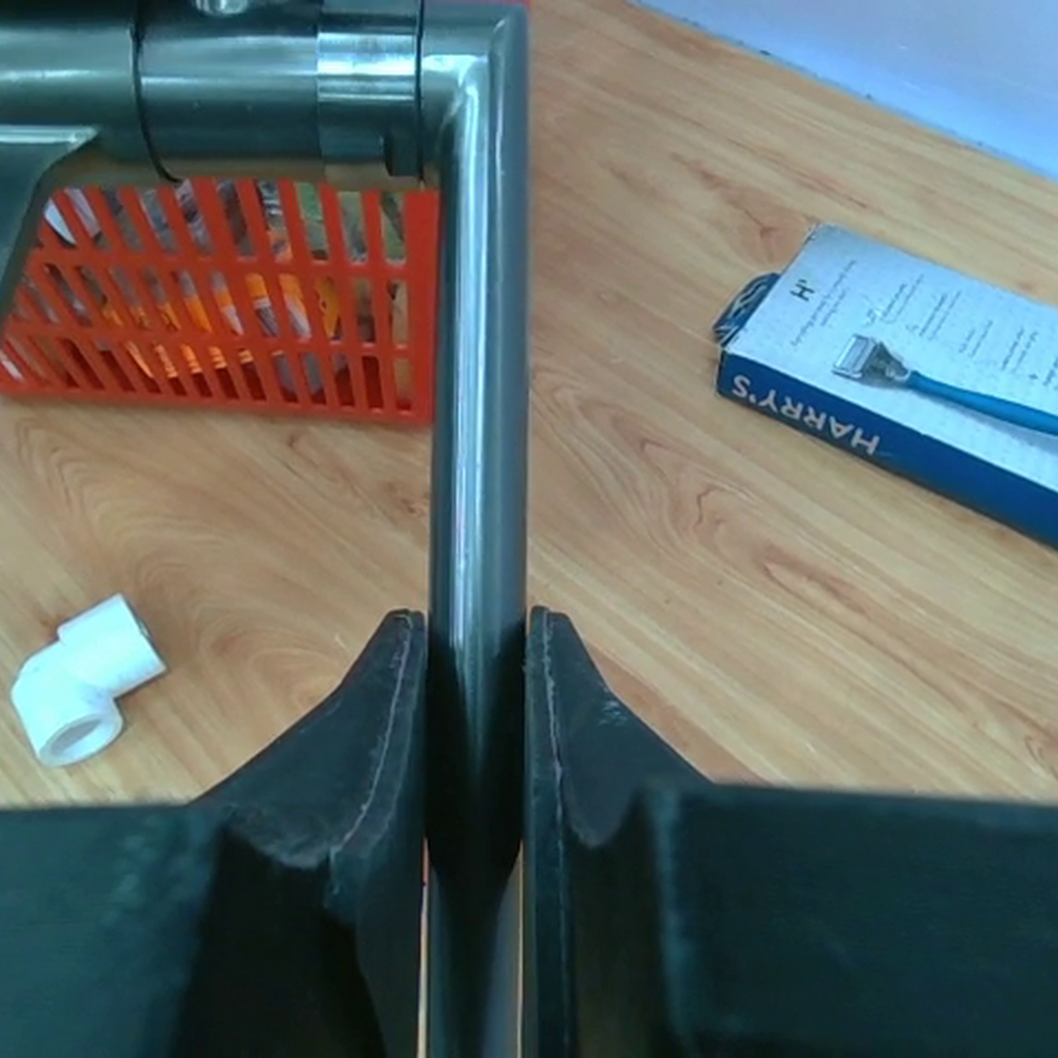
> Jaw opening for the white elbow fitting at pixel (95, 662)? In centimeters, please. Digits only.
5.4
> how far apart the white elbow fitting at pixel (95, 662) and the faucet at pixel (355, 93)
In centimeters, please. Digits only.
29.9
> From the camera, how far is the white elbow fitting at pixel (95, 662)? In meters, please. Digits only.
0.373
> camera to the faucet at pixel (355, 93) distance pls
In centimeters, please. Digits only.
13.1
